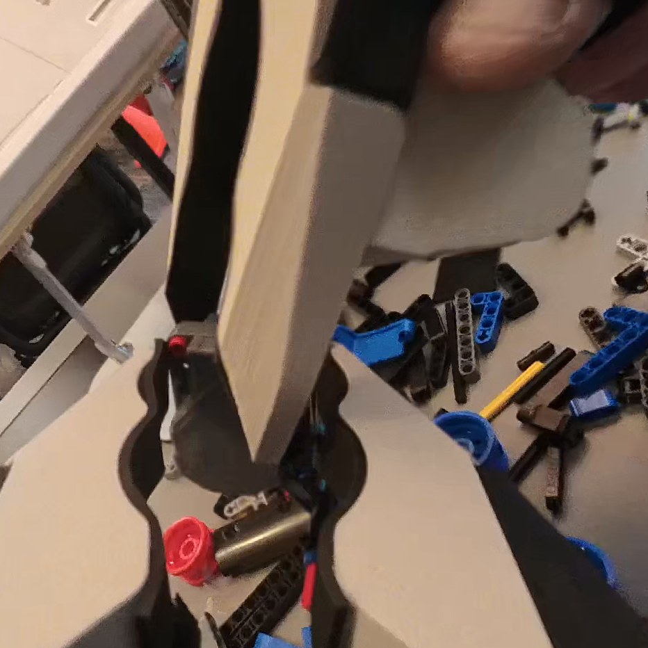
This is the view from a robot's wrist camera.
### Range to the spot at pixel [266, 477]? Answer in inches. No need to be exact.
About 6 in

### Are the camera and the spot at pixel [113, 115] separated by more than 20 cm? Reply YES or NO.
YES

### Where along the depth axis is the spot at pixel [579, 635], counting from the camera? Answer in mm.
About 67 mm

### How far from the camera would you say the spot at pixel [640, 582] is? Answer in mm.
About 185 mm

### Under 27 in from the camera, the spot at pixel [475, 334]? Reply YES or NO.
YES

